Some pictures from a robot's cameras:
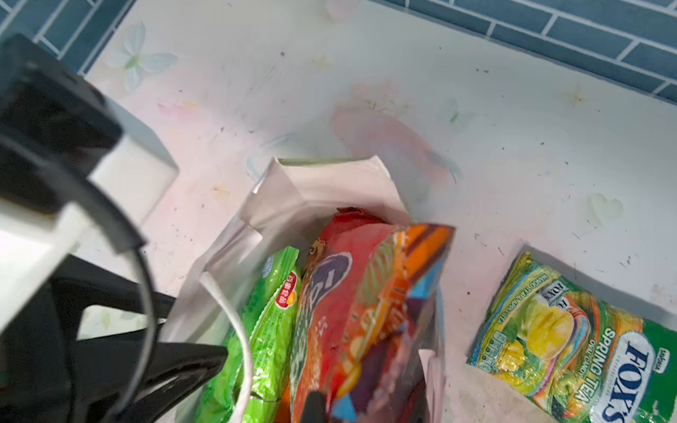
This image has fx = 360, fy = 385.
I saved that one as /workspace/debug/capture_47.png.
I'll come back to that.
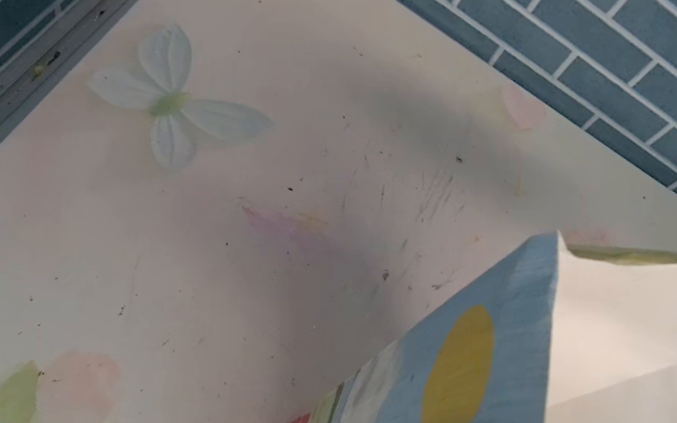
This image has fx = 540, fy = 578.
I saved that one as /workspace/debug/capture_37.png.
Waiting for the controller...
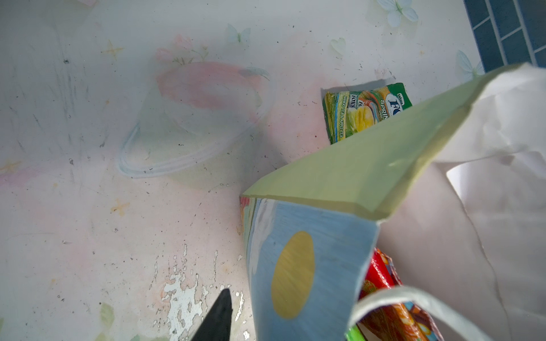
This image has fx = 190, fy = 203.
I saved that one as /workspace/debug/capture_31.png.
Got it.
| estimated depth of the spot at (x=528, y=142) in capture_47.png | 460 mm |
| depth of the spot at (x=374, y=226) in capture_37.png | 420 mm |
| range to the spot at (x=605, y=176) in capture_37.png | 529 mm |
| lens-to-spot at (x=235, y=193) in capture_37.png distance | 400 mm |
